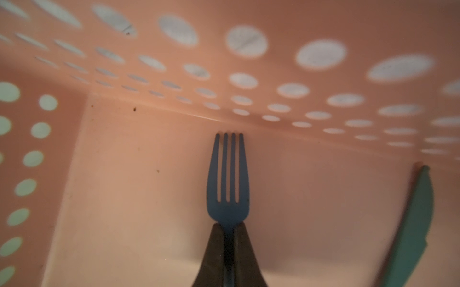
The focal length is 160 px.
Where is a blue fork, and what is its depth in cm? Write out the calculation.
Location: (229, 213)
Endpoints: (207, 209), (248, 209)
Size in pixels = 248 − 207 = 41 px
True size ≈ 2.2 cm
Depth = focal length × true size / size in pixels = 160 × 2.2 / 41 = 8.6 cm
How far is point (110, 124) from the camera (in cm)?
10.1
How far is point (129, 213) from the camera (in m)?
0.098
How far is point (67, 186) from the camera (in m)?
0.101
